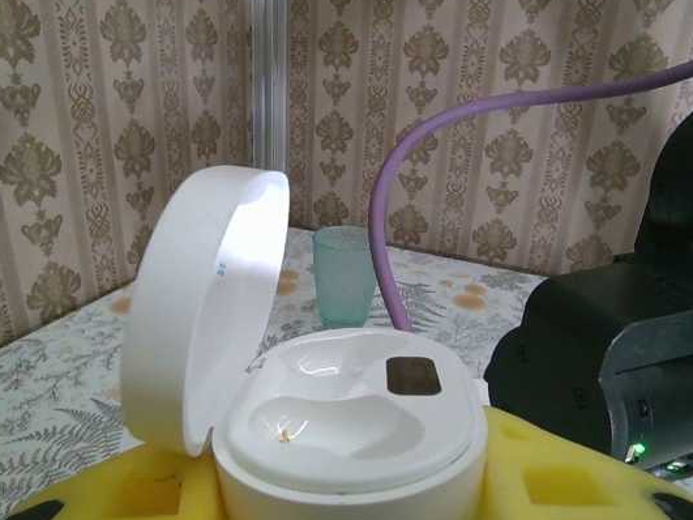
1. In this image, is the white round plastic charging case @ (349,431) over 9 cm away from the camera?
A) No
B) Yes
A
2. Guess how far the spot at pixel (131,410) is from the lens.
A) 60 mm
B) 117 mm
A
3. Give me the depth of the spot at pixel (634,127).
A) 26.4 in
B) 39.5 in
A
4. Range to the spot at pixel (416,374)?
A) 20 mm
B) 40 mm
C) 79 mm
C
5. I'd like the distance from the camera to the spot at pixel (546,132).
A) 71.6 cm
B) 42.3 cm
A
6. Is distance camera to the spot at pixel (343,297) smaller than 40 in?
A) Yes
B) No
A
